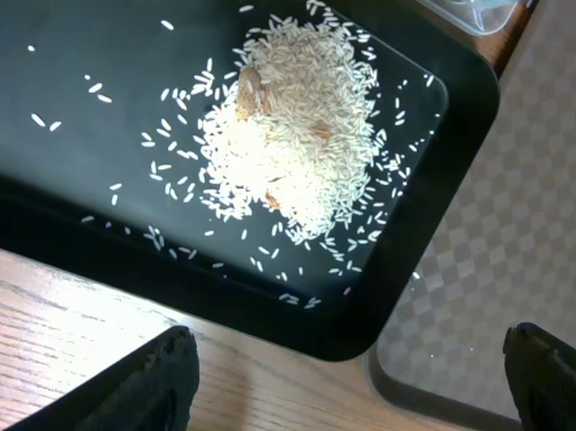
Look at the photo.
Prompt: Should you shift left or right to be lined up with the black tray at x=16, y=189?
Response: left

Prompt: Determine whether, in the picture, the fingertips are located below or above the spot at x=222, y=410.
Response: above

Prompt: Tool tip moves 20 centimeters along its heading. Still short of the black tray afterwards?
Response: no

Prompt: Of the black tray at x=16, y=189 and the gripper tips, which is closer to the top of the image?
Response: the black tray at x=16, y=189

